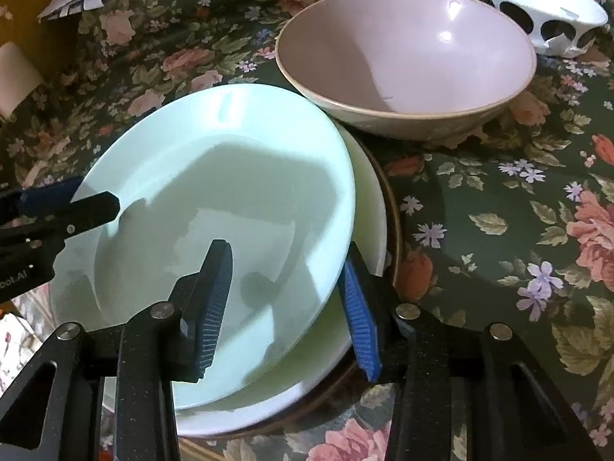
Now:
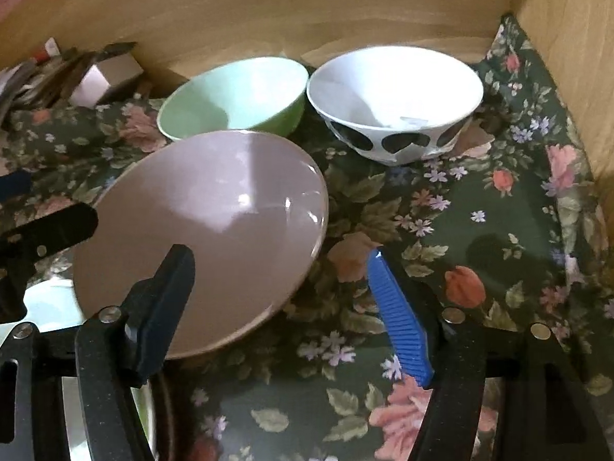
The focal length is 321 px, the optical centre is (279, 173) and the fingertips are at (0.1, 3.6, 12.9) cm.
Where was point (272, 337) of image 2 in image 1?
[473, 157]
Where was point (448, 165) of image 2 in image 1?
[581, 66]
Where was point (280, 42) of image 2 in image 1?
out of view
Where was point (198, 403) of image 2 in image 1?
[410, 211]
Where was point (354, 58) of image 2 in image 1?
out of view
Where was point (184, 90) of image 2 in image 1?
out of view
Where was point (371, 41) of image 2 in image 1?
out of view
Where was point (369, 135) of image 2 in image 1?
[534, 16]
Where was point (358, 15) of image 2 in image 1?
out of view
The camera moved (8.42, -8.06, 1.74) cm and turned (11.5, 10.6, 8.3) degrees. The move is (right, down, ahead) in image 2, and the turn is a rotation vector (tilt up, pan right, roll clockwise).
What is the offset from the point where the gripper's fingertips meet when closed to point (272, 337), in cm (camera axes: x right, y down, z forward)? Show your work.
In image 1: (473, 157)
Lens distortion: too large to triangulate
Depth by eye ≈ 16.0 cm
Right of the camera ≈ -0.4 cm
Down from the camera ≈ 9.0 cm
From the fingertips = (right, down, depth) − fingertips = (-0.4, 9.0, 16.0) − (0.1, 3.6, 12.9) = (-0.5, 5.4, 3.1) cm
Between the fingers? no
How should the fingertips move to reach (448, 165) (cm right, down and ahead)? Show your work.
In image 1: (581, 66)
Lens distortion: too large to triangulate
Depth by eye ≈ 21.5 cm
Right of the camera ≈ 12.5 cm
Down from the camera ≈ -0.5 cm
From the fingertips = (right, down, depth) − fingertips = (12.5, -0.5, 21.5) − (0.1, 3.6, 12.9) = (12.4, -4.1, 8.6) cm
Between the fingers? no
